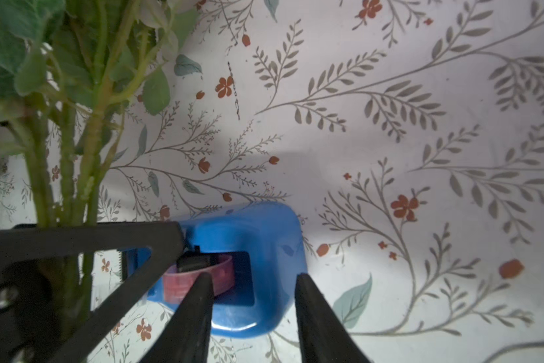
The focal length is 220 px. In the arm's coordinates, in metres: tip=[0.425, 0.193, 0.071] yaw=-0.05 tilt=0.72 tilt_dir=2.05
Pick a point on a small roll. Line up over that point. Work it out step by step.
Small roll: at (222, 278)
Going straight down, the gripper lands at: (260, 282)
Gap right in the picture ~ -0.022 m
Gap up in the picture ~ -0.002 m
Picture right, in the arm's axes = (cos(yaw), sin(yaw)) = (cos(-0.05), sin(-0.05)) = (0.999, -0.050)
Picture up, in the arm's axes = (-sin(yaw), cos(yaw)) = (0.050, 0.999)
Move = gap right * picture right + gap up * picture up = -0.022 * (0.999, -0.050) + (-0.002) * (0.050, 0.999) = (-0.022, -0.001) m
Goal = tip + move = (0.425, 0.193) + (-0.022, -0.001) = (0.403, 0.192) m
Distance to move = sqrt((-0.022)**2 + (-0.001)**2) = 0.022 m
Lined up already (within 0.02 m)? 0.022 >= 0.02, so no
